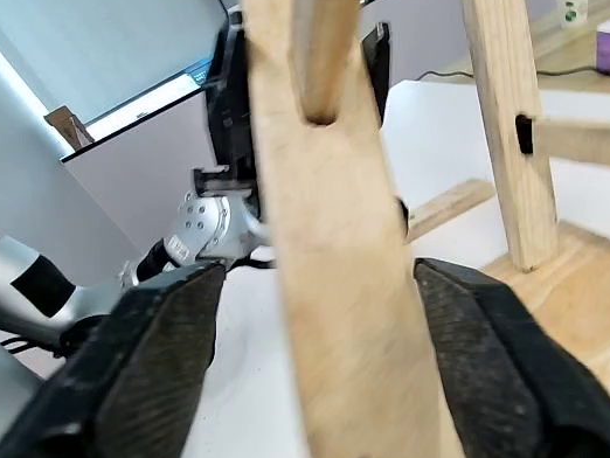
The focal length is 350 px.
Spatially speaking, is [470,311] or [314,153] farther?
[314,153]

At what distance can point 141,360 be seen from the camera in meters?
0.061

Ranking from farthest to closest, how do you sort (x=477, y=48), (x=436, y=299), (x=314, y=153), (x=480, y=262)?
1. (x=480, y=262)
2. (x=477, y=48)
3. (x=314, y=153)
4. (x=436, y=299)

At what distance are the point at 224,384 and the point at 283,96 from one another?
0.331 m

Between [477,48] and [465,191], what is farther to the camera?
[465,191]

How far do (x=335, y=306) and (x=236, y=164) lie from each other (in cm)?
10.7

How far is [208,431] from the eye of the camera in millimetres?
329

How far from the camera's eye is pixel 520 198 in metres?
0.271

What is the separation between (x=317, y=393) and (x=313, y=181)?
64 millimetres

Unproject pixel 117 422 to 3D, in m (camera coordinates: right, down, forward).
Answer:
(-0.031, 0.032, 0.057)

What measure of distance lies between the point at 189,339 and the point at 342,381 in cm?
4.3

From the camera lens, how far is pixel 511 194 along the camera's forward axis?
0.271 m

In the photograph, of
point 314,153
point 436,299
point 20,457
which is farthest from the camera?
point 314,153

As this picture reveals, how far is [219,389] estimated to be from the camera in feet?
1.213

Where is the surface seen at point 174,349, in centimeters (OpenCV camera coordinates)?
(-2.6, 2.4, 7.0)

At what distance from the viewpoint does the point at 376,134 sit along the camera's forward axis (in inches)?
4.87

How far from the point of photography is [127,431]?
0.191 ft

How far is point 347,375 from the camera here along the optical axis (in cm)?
9.4

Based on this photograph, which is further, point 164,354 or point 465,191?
point 465,191

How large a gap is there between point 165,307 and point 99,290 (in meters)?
0.339

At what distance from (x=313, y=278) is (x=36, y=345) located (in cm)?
36.1

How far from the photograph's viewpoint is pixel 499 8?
244 millimetres

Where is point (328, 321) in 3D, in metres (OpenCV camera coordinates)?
(0.007, 0.027, 0.100)
